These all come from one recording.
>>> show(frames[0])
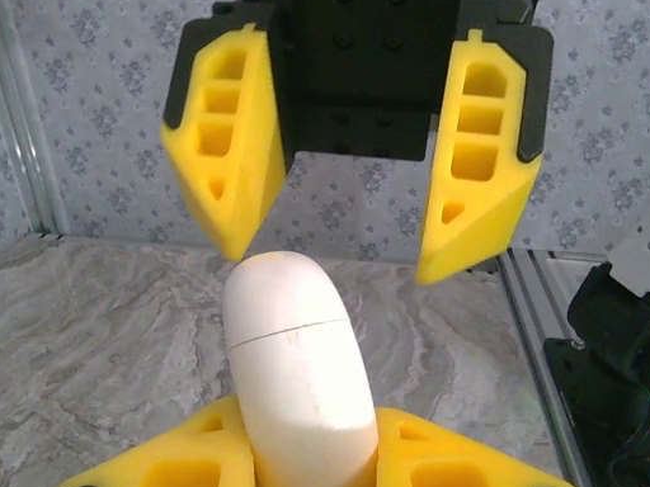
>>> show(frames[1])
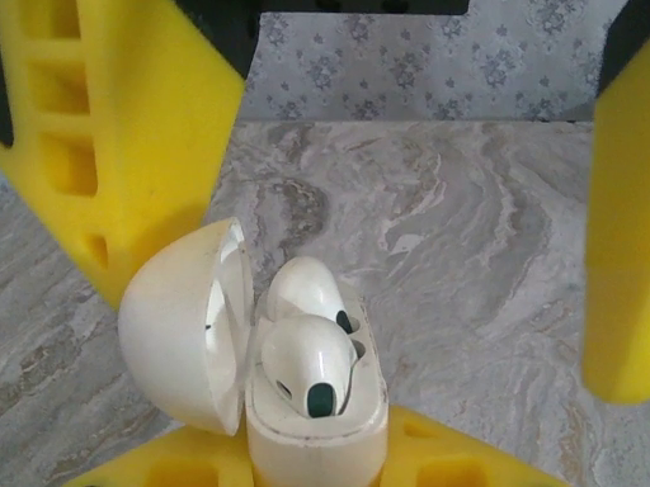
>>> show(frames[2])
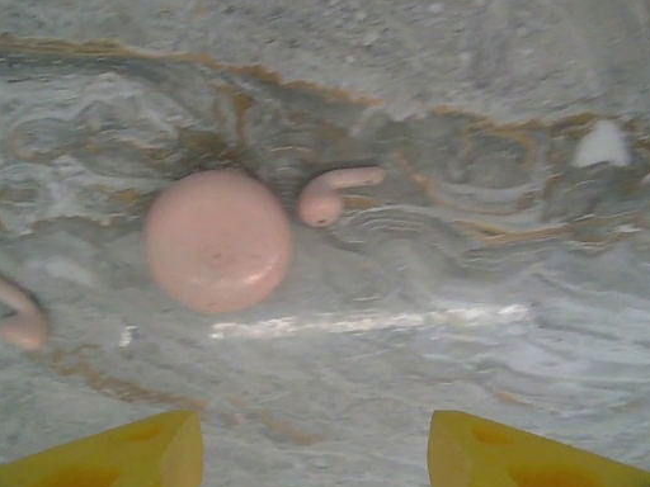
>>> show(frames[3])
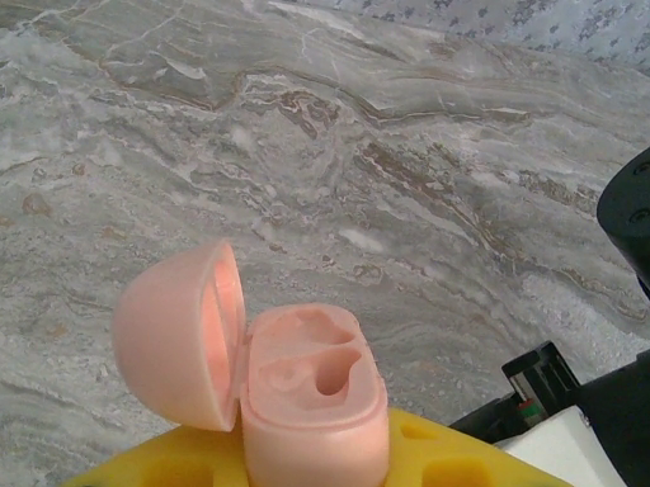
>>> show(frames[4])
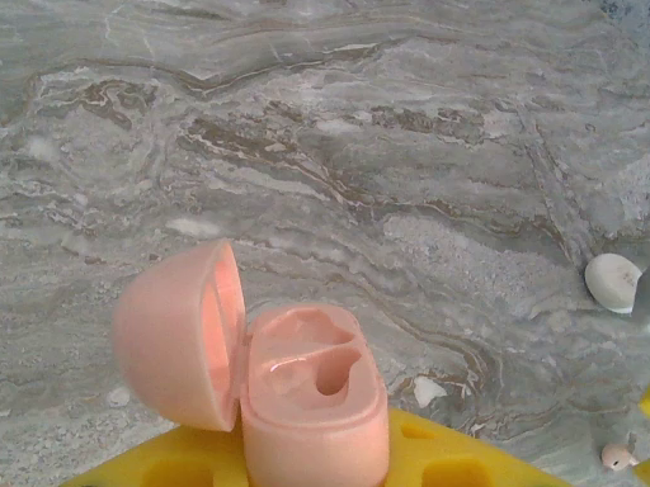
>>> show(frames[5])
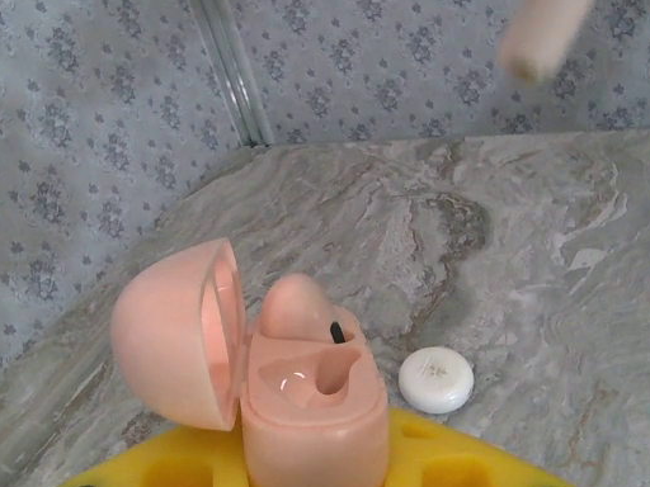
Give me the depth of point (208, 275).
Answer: 3.0 inches
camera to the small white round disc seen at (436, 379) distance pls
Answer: 13.0 inches
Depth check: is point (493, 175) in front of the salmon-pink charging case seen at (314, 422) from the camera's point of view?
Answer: no
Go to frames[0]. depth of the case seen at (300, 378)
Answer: 2.7 inches
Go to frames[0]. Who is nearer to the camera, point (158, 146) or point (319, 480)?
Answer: point (319, 480)
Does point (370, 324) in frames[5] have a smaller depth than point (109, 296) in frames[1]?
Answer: no
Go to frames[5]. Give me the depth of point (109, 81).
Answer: 24.1 inches
